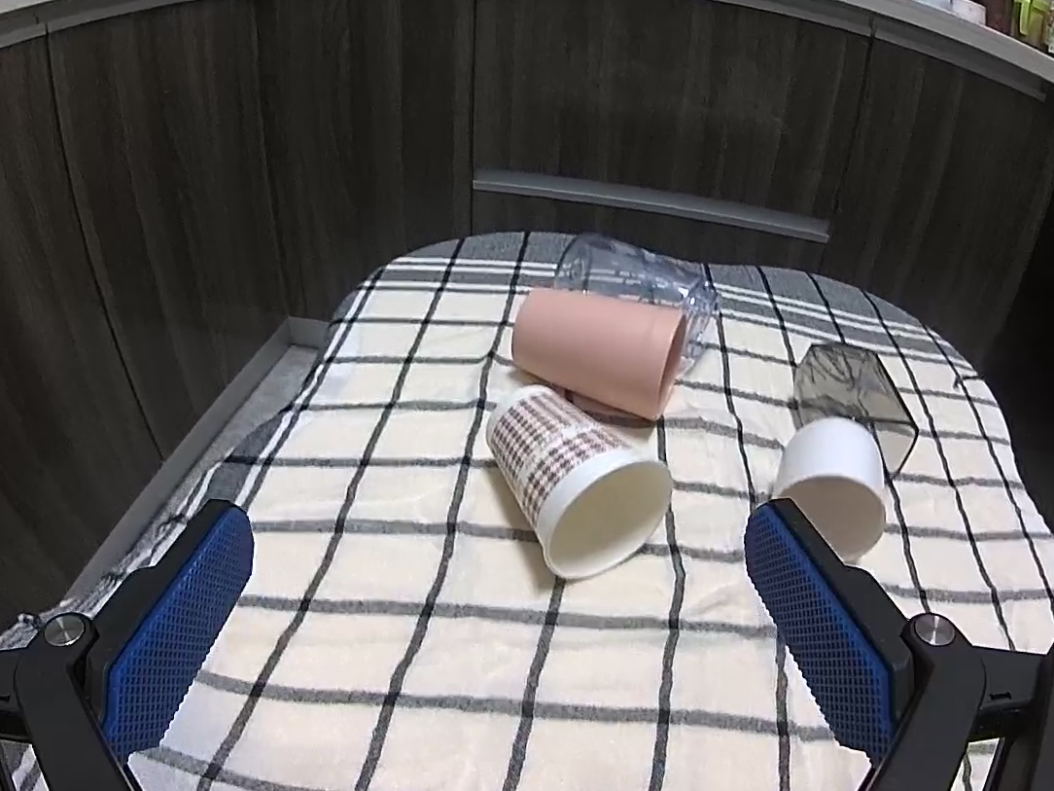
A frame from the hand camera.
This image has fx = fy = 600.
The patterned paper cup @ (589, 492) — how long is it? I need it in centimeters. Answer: 10 centimetres.
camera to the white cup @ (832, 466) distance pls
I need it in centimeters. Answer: 27 centimetres.
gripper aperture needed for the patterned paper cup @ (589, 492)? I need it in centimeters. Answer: 6 centimetres.
